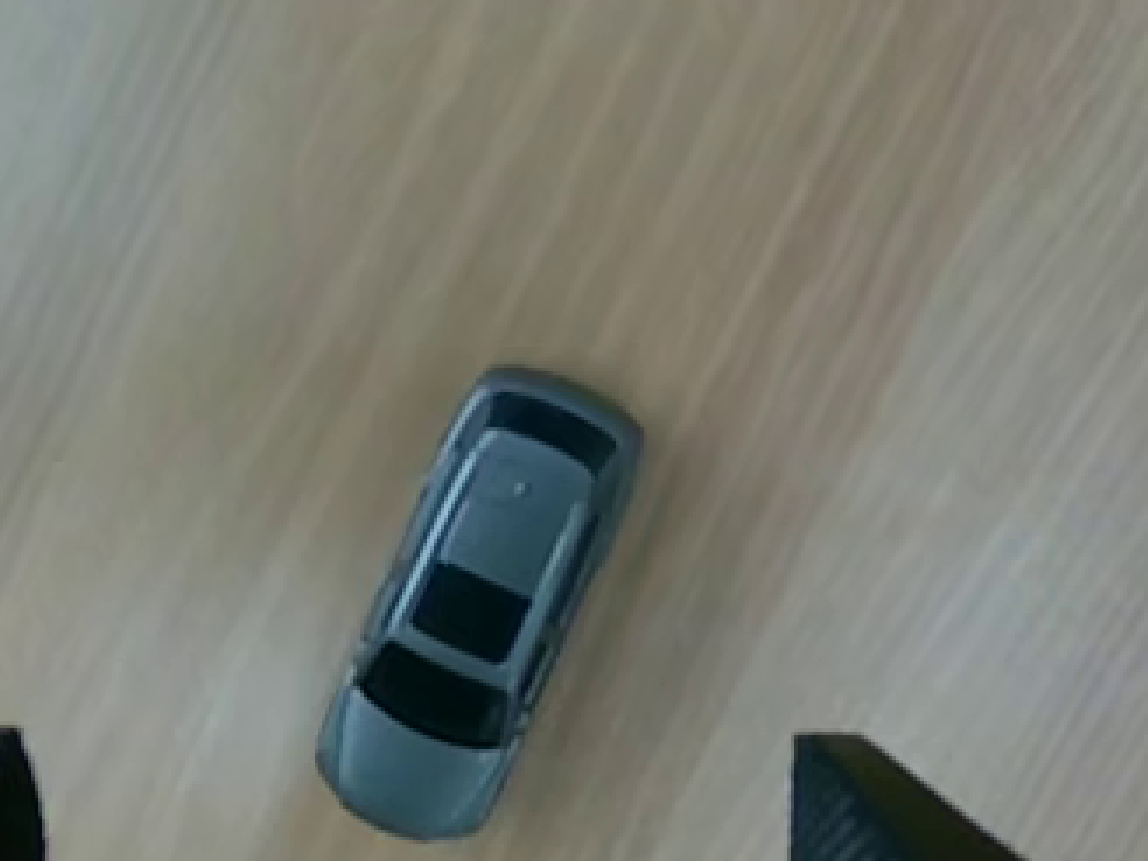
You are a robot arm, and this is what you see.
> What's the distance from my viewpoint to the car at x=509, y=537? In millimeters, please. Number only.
183
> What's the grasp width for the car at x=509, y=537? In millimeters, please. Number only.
25
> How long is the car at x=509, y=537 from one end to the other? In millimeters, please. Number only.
68
